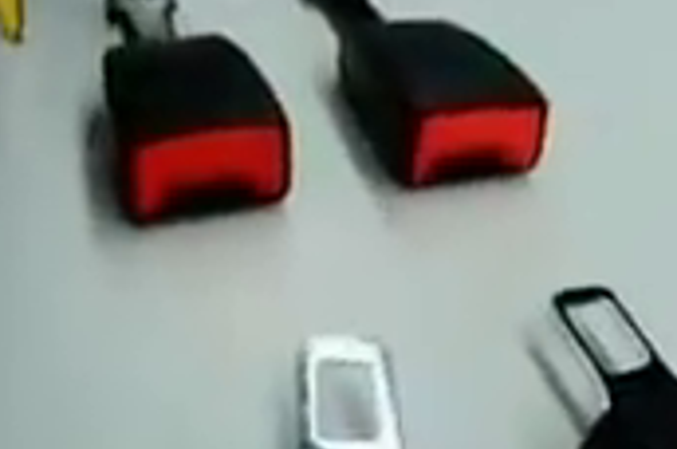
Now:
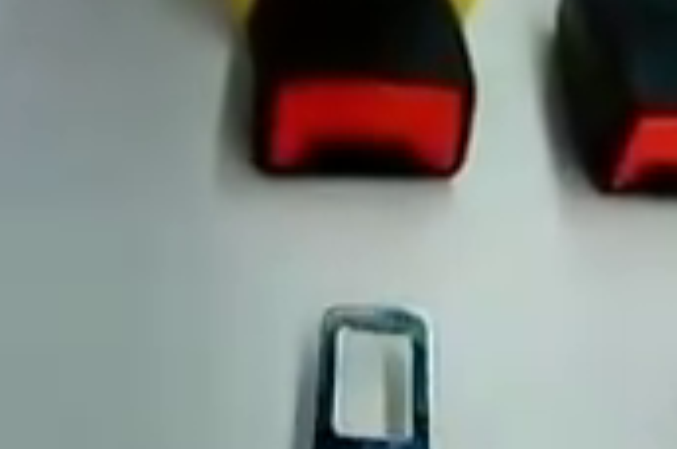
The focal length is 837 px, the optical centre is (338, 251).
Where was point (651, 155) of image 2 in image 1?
[439, 149]
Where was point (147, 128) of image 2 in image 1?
[26, 212]
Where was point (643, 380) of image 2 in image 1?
[476, 314]
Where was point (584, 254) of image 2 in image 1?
[404, 235]
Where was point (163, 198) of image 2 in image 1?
[56, 263]
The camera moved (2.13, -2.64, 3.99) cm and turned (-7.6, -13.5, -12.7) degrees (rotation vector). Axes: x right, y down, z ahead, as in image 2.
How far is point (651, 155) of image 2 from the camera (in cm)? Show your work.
In image 1: (439, 149)
Lens distortion: too large to triangulate
Estimated depth ≈ 19.0 cm
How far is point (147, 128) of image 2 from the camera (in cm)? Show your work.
In image 1: (26, 212)
Lens distortion: too large to triangulate
Estimated depth ≈ 21.0 cm
